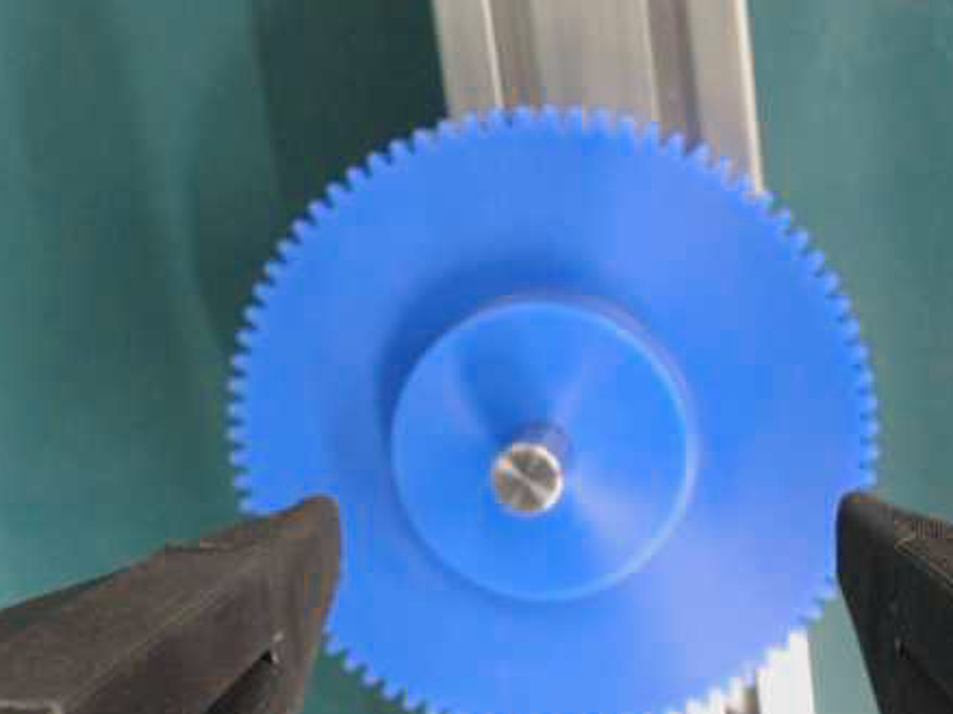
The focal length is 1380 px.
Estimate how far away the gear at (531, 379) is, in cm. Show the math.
Physical size ≈ 11.9 cm
Edges: (388, 149), (723, 687)
Size in pixels = √((723 − 388)² + (687 − 149)²) = 634 px
Depth = focal length × physical size / size in pixels = 1380 × 11.9 / 634 = 25.9 cm
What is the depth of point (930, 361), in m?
0.30
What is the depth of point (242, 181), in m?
0.31
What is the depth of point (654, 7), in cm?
26.1
